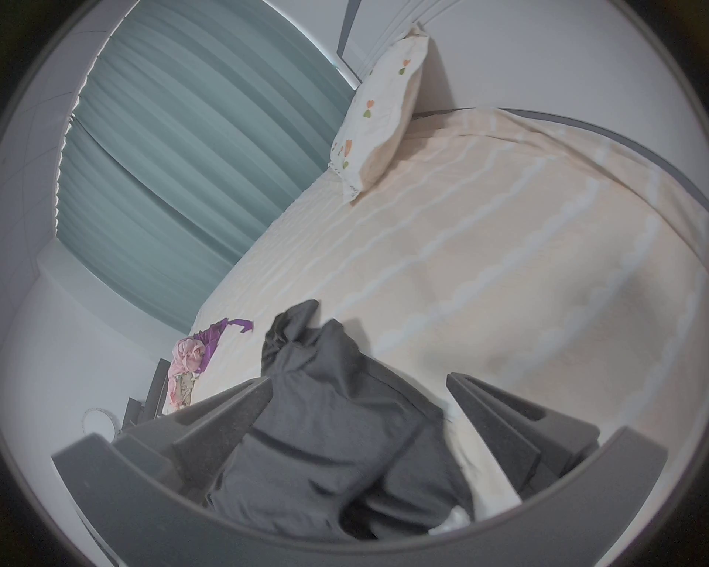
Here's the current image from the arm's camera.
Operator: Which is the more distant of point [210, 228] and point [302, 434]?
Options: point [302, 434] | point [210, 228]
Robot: point [210, 228]
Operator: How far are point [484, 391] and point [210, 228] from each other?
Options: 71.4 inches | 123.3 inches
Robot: 71.4 inches
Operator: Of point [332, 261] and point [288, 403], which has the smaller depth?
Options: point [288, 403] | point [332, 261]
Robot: point [288, 403]
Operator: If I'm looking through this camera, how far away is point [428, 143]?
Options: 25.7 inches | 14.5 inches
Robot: 14.5 inches
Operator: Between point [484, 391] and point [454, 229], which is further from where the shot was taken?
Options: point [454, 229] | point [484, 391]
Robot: point [454, 229]
